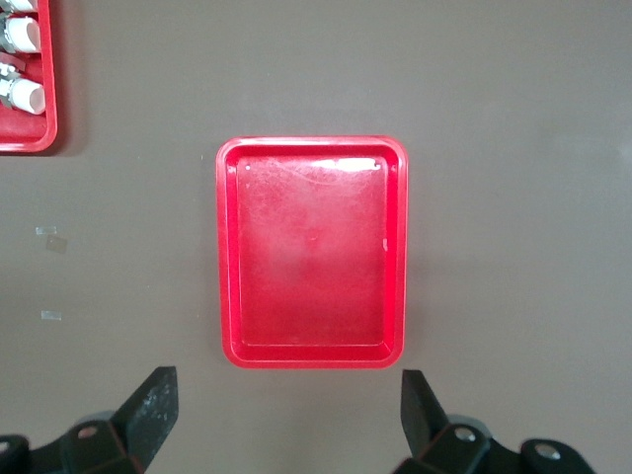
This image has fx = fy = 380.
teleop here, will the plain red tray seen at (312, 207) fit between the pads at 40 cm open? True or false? True
